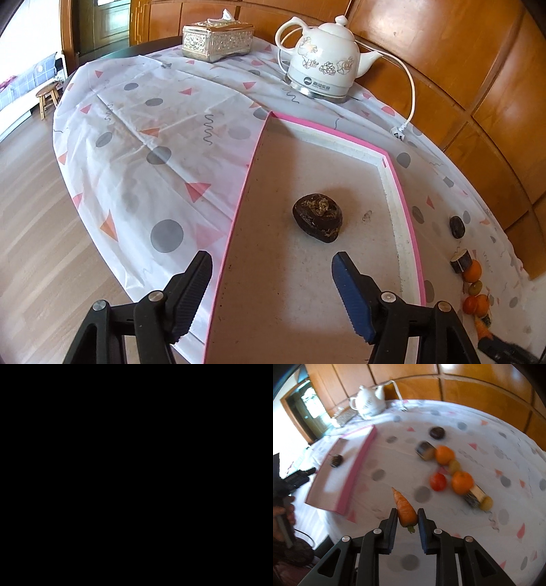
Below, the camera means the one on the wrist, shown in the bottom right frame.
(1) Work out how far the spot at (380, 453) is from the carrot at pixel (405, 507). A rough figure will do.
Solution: about 7 in
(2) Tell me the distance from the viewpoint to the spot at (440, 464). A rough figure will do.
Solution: about 8 in
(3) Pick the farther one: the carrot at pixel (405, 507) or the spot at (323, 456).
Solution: the spot at (323, 456)
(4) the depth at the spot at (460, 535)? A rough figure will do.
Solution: about 5 in
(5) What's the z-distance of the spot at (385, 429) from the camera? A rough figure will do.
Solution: about 13 in
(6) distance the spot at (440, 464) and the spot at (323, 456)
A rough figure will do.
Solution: about 21 in
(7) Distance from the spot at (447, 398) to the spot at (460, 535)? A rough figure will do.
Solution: about 19 in
